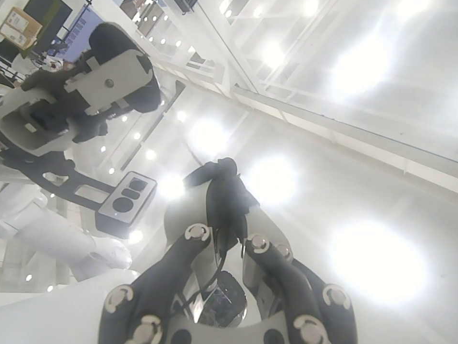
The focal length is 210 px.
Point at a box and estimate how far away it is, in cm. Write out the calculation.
Location: (20, 29)
Opposite edges: (11, 42), (29, 15)
Size in the image = √((29 − 11)² + (42 − 15)²) = 32 px
Physical size ≈ 24.3 cm
Distance from the camera = focal length × physical size ÷ size in the image = 210 × 24.3 ÷ 32 = 159.5 cm
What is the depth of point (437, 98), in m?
2.650
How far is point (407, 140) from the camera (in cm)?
279.3
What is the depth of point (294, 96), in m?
4.253
